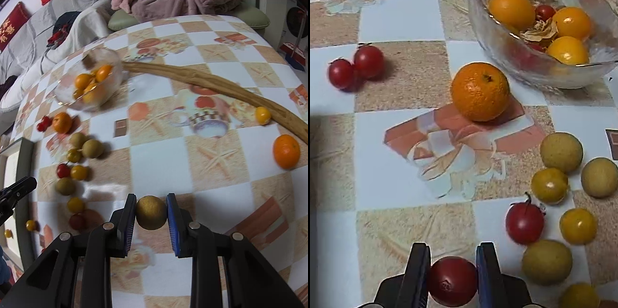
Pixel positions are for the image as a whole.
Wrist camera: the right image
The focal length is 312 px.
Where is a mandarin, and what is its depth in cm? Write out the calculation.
Location: (480, 91)
Opposite edges: (463, 66), (497, 117)
Size in the image = √((497 − 463)² + (117 − 66)²) = 61 px
Actual size ≈ 3.7 cm
Distance = focal length × actual size ÷ size in the image = 312 × 3.7 ÷ 61 = 18.9 cm
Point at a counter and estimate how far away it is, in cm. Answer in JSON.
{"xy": [400, 39], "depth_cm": 21.9}
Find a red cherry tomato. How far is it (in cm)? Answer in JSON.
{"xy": [452, 281], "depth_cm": 11.0}
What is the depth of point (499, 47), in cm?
18.6
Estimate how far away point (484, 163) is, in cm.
18.9
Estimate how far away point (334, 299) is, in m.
0.147
